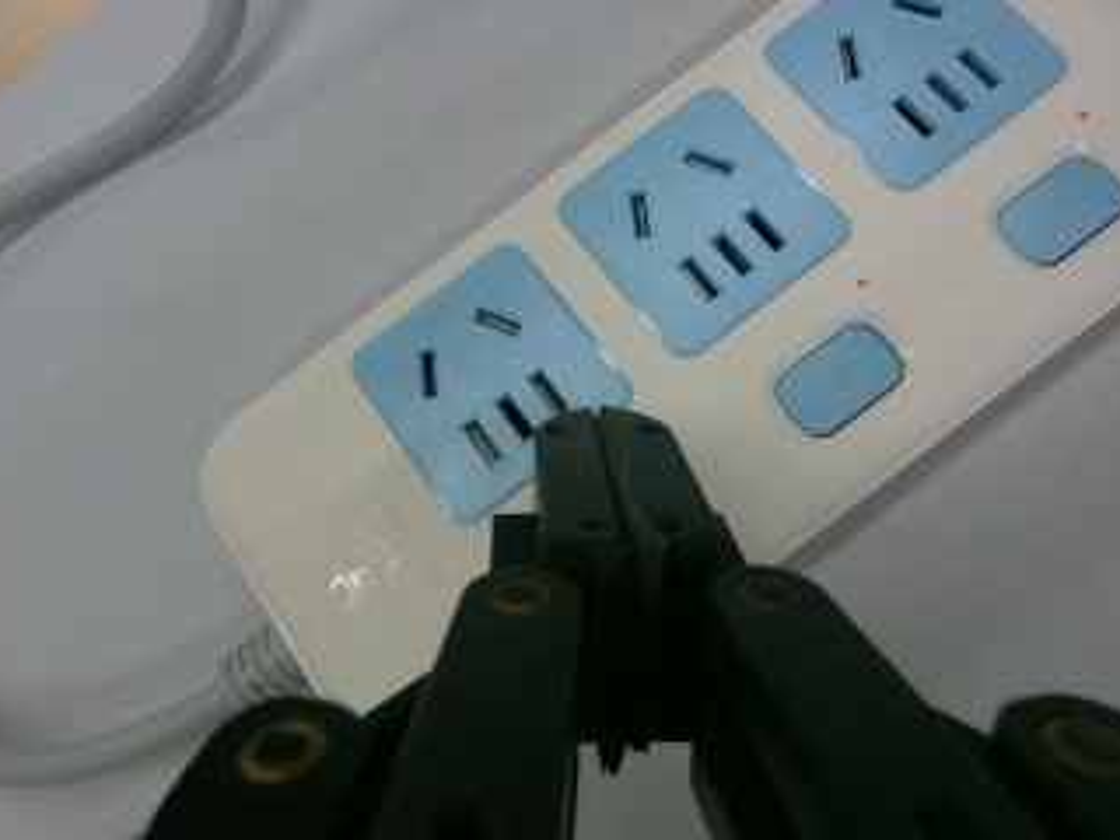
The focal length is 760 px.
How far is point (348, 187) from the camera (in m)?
0.166
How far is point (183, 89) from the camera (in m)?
0.169
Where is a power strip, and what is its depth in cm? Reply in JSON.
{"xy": [925, 173], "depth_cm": 11.7}
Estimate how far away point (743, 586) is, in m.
0.071
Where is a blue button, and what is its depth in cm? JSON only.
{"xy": [848, 376], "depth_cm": 11.3}
